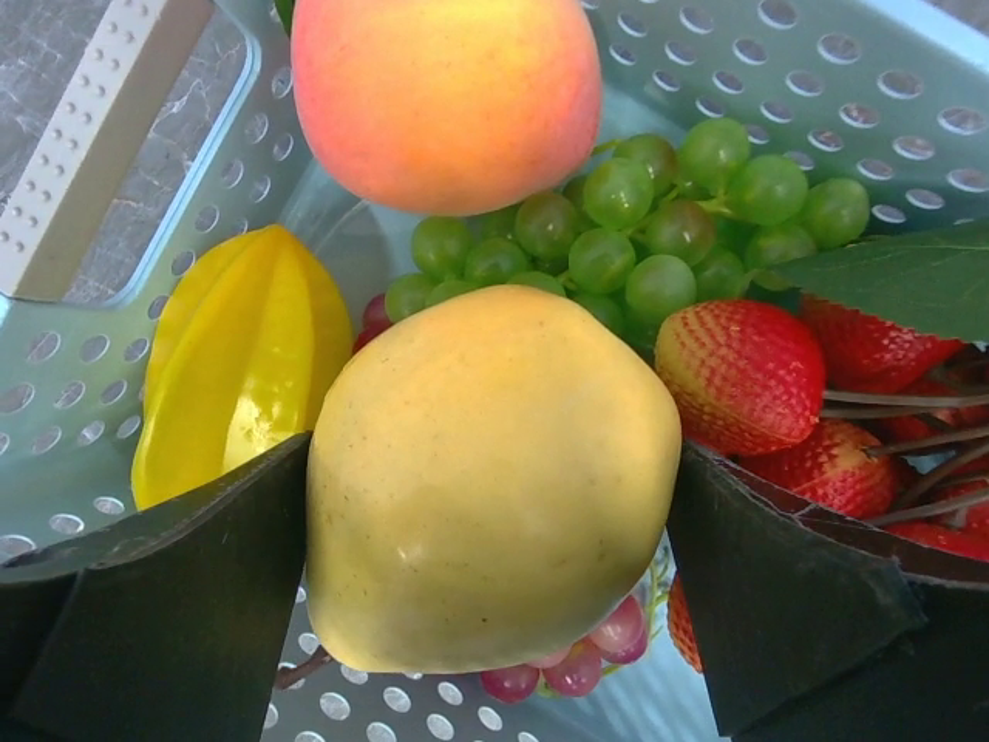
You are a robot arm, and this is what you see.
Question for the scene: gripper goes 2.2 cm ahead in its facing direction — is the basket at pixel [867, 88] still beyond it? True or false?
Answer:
True.
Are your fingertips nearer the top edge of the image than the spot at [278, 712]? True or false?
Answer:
True.
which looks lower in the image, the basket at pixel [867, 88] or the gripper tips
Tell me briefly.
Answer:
The gripper tips are lower in the image.
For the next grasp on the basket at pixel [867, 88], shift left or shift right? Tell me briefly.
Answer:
To line up with the basket at pixel [867, 88], the gripper must shift right.
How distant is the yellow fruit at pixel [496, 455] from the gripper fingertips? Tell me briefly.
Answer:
Measured at the fingertips, my distance to the yellow fruit at pixel [496, 455] is 1.9 in.
